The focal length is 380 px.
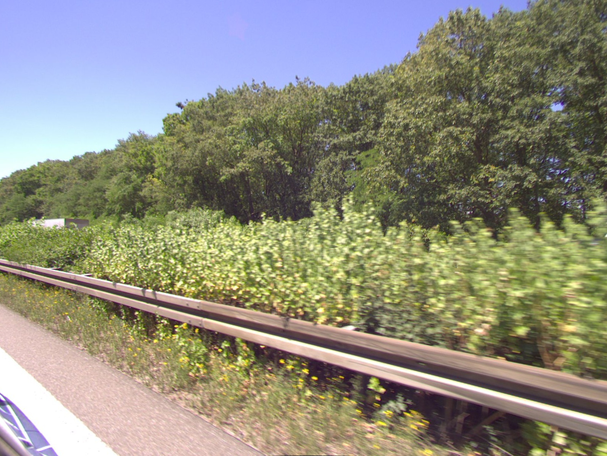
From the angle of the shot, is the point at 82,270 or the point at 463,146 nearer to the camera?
the point at 82,270

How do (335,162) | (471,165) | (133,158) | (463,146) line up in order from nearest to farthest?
(463,146) → (471,165) → (335,162) → (133,158)

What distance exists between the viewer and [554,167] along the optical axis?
2640 cm

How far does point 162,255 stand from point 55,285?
6387mm

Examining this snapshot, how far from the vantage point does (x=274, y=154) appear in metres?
42.4

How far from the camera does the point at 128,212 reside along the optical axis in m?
62.8

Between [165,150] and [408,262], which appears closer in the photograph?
[408,262]

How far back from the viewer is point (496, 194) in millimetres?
24576

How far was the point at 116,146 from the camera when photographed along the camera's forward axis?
263 ft

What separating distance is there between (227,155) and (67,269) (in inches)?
1574

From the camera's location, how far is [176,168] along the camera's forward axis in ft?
166

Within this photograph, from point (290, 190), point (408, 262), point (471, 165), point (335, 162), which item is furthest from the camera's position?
point (290, 190)

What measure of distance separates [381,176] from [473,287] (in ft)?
90.5

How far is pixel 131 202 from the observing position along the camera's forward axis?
6179 centimetres

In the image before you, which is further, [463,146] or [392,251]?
[463,146]

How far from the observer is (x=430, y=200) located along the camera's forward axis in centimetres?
3126

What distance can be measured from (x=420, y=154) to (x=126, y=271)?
2806 centimetres

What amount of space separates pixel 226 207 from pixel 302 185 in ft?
45.2

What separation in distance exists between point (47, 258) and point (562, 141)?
2520cm

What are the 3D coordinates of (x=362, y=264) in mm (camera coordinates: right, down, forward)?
(470, 278, 2985)

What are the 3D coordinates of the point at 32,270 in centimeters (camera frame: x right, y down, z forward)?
(-604, 92, 862)

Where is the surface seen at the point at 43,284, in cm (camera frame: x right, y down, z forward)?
(-670, 141, 997)

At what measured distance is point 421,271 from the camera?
3.08 meters
